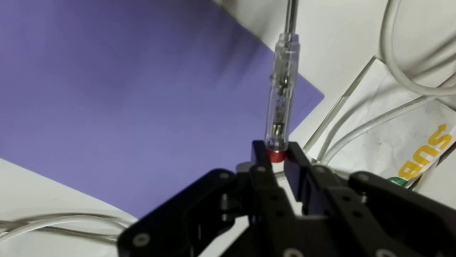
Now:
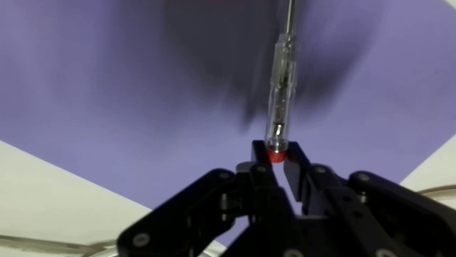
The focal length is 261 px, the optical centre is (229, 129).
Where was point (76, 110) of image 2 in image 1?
[3, 106]
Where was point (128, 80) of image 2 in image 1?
[50, 85]
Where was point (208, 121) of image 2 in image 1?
[117, 120]
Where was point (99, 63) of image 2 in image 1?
[25, 70]
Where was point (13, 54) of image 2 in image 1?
out of view
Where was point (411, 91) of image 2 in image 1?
[258, 106]
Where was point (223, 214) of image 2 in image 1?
on the gripper
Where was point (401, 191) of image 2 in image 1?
on the gripper
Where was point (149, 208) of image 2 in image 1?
[68, 188]
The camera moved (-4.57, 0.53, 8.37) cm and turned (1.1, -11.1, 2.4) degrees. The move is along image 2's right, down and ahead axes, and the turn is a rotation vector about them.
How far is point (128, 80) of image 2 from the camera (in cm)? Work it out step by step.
Same point in image 1: (50, 85)
Lens distortion: small
Corrected for the turn = (50, 85) rotated by (-1.1, 11.1, -2.4) degrees = (115, 100)
Parallax in y = 100 - 80 = 20 px
Pixels from centre = 100 - 129 = -29 px
Depth = (focal length × move down - pixels from centre × move ahead) / parallax = (261 × 0.53 - (-29) × 8.37) / 20 = (138.33 - (-242.73)) / 20 = 381.06 / 20 = 19.1 cm
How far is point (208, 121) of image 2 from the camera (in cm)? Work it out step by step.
Same point in image 1: (117, 120)
Lens distortion: small
Corrected for the turn = (117, 120) rotated by (-1.1, 11.1, -2.4) degrees = (173, 129)
Parallax in x = 173 - 208 = -35 px
Pixels from centre = 173 - 229 = -56 px
Depth = (focal length × move right - pixels from centre × move ahead) / parallax = (261 × (-4.57) - (-56) × 8.37) / (-35) = (-1192.77 - (-468.72)) / (-35) = -724.05 / (-35) = 20.7 cm
